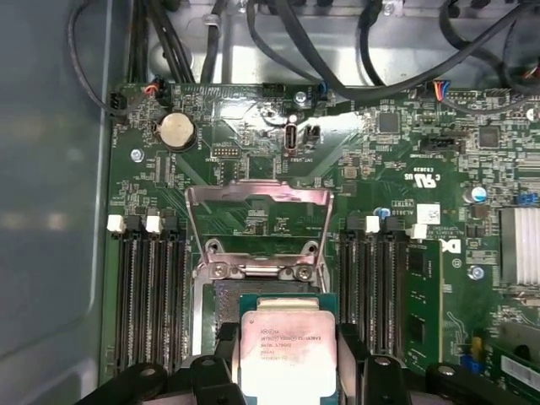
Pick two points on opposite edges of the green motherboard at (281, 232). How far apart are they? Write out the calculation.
Real span ≈ 21.6 cm
Edges: (110, 232), (499, 232)
Apparent span = 499 - 110 = 389 px
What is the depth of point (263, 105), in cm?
19.6
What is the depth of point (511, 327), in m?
0.156
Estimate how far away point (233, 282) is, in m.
0.185
